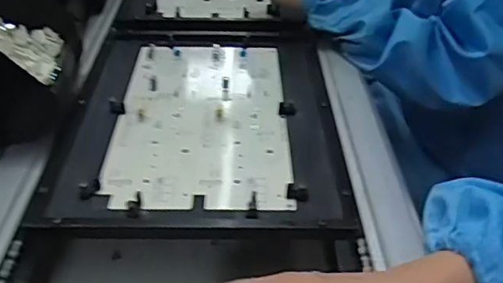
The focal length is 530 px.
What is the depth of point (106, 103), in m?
0.562
